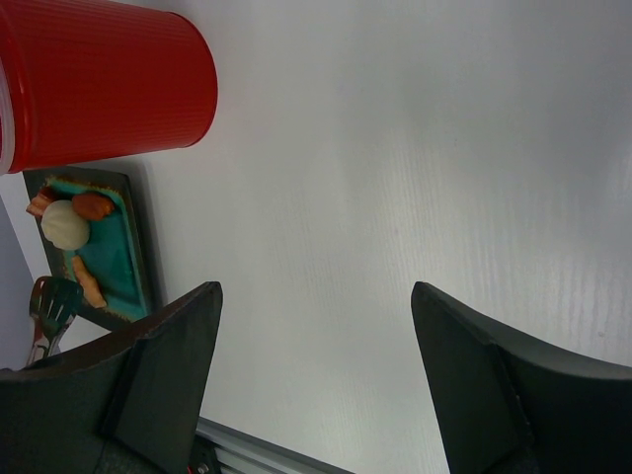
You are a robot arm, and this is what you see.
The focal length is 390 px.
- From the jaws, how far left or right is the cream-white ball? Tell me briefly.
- Probably 284mm to the left.
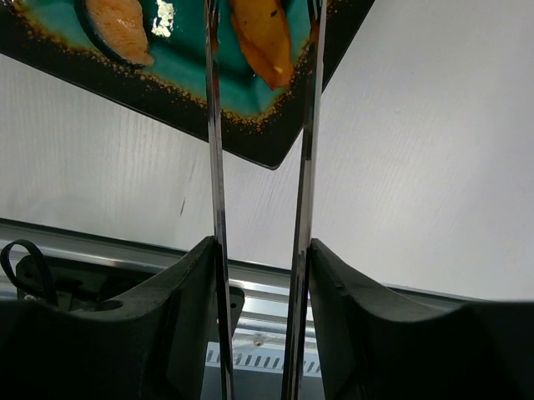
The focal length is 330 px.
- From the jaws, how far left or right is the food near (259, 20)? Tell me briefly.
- Probably 4mm to the left.
